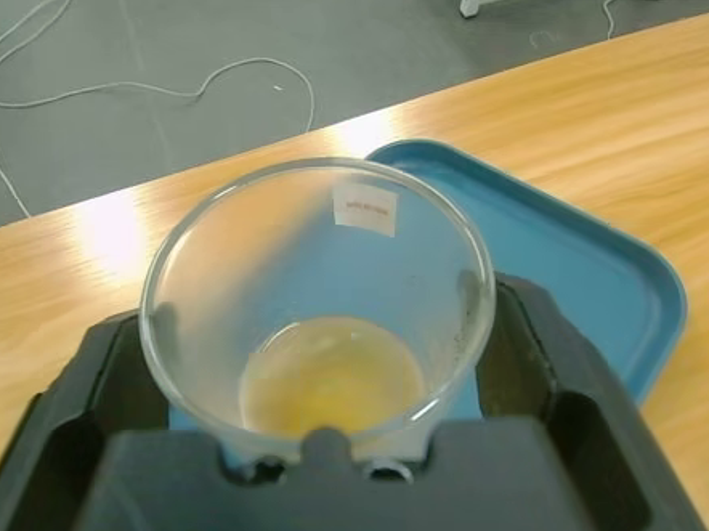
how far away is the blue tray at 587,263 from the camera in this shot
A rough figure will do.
It's about 25 cm away.
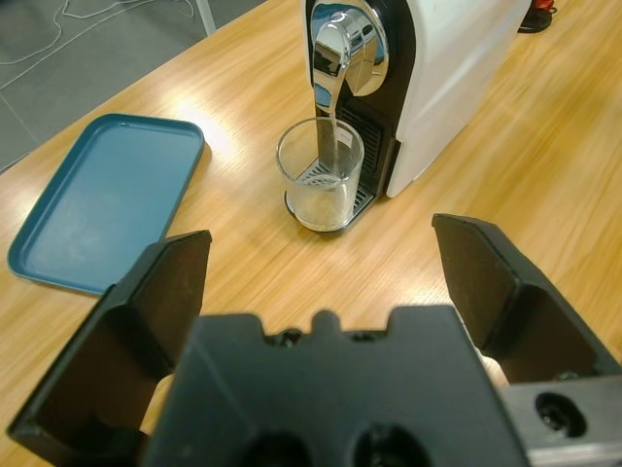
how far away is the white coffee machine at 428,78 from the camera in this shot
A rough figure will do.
It's about 19 cm away.
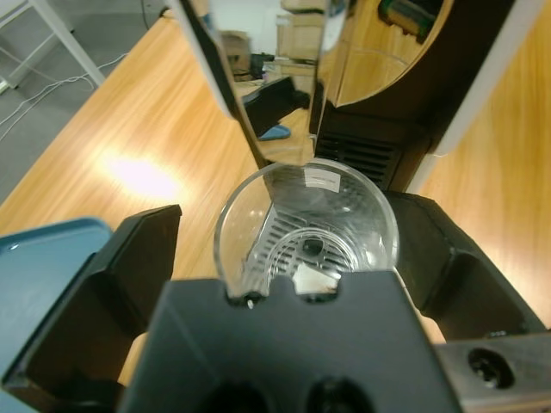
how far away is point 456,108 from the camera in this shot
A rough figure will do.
It's about 8 cm away.
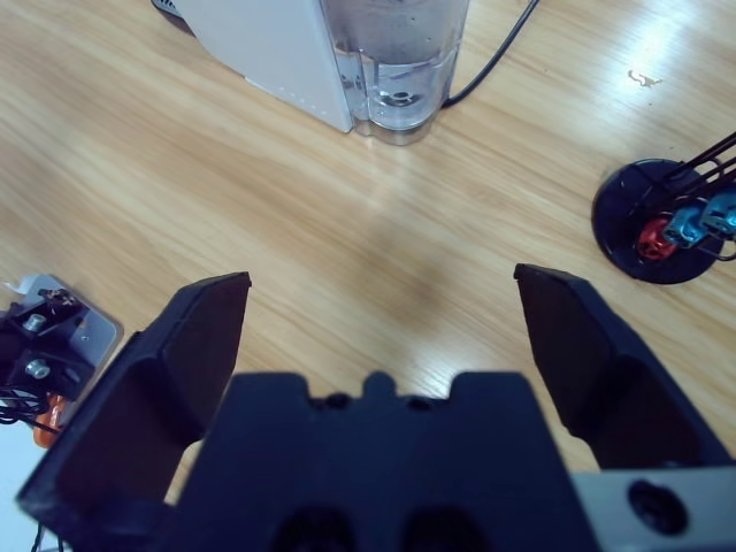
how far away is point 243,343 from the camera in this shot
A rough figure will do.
It's about 31 cm away.
